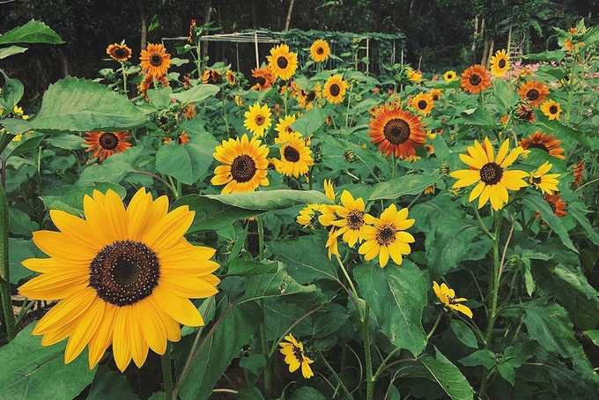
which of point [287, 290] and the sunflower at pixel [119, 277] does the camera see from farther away Point [287, 290] is farther.
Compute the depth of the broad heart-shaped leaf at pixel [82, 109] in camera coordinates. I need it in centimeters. 69.0 centimeters, roughly.
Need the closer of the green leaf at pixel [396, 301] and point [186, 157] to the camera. I'd say the green leaf at pixel [396, 301].
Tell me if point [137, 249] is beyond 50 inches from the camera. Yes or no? no
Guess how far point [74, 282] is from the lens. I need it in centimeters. Approximately 62.8 centimeters.
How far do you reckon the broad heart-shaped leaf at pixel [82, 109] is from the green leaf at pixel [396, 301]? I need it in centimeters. roughly 41.6 centimeters
